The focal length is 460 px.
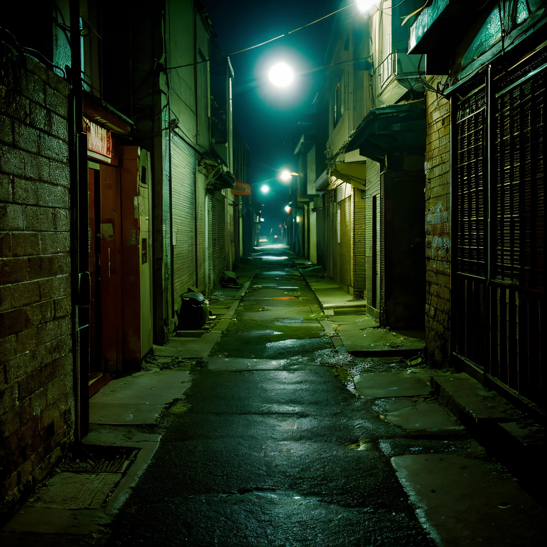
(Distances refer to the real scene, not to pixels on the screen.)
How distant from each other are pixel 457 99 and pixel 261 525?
5.57 meters

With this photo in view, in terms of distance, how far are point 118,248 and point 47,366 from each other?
3.44 meters

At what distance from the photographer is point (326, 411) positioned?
5566mm

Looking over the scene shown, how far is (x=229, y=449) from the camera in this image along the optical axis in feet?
14.8

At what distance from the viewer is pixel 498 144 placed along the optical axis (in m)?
5.04

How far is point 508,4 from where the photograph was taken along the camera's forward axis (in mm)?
4711

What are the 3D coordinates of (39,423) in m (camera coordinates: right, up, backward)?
(-1.90, -1.22, -3.76)

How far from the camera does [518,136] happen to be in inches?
181

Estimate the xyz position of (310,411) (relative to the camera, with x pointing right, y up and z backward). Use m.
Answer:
(0.45, -1.66, -5.57)

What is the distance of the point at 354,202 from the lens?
1424 cm

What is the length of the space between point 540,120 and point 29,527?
5.30 metres

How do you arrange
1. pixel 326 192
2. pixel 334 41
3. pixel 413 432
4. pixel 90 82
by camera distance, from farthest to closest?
pixel 326 192
pixel 334 41
pixel 90 82
pixel 413 432

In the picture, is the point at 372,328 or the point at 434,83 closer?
the point at 434,83

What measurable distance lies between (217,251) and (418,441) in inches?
582

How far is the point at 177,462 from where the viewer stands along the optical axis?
4.25 meters

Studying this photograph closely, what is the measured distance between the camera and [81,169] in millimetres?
4508

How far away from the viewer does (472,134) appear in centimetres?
570

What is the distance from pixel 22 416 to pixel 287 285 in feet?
53.9

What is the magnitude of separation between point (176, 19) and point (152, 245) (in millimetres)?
5562

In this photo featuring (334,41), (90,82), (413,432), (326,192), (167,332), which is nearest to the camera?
(413,432)

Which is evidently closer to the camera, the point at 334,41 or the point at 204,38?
the point at 204,38

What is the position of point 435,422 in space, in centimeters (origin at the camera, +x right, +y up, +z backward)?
(177, -163, -507)

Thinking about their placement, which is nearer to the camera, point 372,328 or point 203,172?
point 372,328
